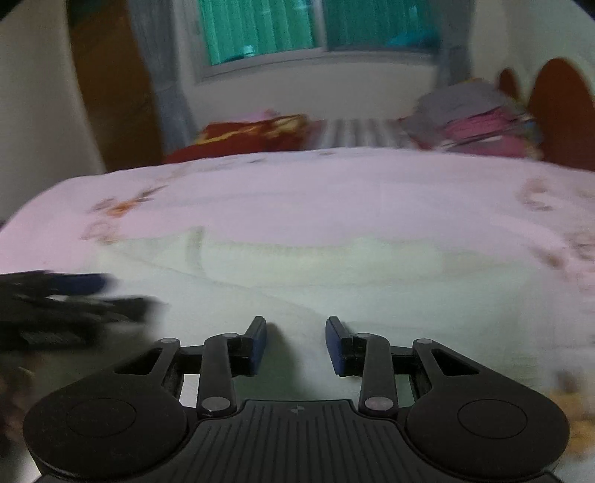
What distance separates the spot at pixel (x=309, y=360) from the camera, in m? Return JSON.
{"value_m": 0.146}
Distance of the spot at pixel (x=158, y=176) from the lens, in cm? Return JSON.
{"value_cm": 39.8}
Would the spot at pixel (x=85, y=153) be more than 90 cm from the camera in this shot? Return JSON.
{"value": true}
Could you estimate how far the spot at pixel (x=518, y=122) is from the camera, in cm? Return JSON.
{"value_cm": 79.0}
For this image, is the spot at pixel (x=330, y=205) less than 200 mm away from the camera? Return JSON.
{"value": false}
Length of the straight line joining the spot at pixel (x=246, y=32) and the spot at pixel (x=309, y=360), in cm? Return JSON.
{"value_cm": 194.2}
